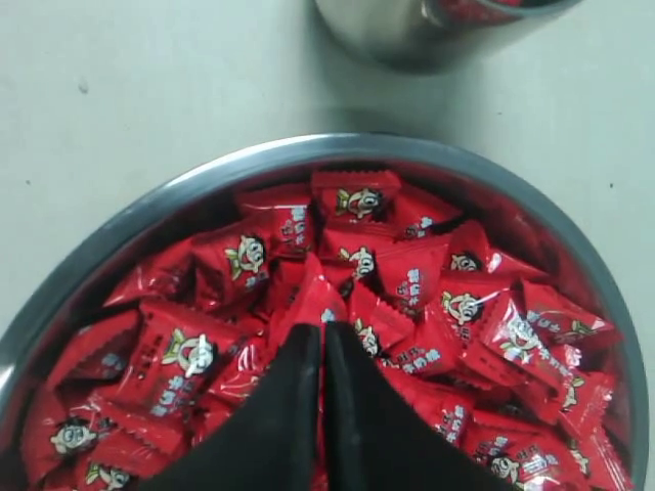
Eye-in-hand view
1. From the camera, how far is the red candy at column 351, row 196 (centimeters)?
16.7 cm
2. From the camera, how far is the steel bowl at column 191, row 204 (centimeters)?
14.2 cm
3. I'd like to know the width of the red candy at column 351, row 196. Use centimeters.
2.6 cm
